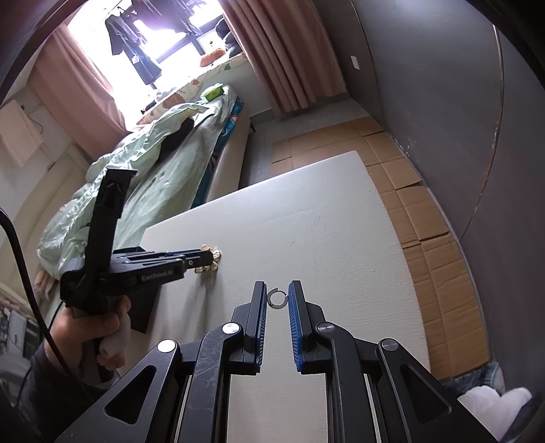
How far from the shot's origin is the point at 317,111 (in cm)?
135.7

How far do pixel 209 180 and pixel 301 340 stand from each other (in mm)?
782

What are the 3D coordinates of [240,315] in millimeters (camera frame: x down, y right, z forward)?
(36, -15, 88)

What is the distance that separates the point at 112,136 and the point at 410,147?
7.601 ft

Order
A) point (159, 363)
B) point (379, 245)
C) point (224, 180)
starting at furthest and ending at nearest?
point (224, 180) > point (379, 245) > point (159, 363)

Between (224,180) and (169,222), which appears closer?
(169,222)

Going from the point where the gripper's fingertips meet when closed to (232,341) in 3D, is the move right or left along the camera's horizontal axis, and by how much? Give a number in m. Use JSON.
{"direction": "left", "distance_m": 0.017}

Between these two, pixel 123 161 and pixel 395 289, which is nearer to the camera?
pixel 395 289

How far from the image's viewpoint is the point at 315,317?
8.4 cm

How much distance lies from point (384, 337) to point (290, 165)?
1.042 meters

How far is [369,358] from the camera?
2.39 inches

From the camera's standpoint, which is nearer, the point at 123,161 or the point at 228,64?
the point at 123,161

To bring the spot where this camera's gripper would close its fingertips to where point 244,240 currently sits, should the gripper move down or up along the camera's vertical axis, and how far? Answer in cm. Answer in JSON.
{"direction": "up", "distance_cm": 3.0}

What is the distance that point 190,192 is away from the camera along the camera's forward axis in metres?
0.600

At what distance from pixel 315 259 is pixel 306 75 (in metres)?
1.511

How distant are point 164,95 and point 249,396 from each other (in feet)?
7.511

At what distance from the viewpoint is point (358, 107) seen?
1187mm

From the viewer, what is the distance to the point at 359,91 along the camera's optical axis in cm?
105.9

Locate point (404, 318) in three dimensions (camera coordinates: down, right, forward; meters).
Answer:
(0.064, 0.099, 0.129)

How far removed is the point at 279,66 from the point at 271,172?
81.3 centimetres

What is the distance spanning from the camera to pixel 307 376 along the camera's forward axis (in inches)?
5.43

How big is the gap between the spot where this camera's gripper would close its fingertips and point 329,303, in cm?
6.3

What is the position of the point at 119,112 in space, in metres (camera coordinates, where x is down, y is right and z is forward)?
(-1.082, -1.379, 1.238)

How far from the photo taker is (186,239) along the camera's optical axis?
31.0 cm

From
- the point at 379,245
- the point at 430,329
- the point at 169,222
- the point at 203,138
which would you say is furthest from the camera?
the point at 203,138

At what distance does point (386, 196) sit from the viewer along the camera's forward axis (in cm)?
71.5

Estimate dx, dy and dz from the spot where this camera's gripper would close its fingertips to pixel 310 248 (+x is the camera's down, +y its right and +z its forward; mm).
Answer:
(-23, 35, 79)
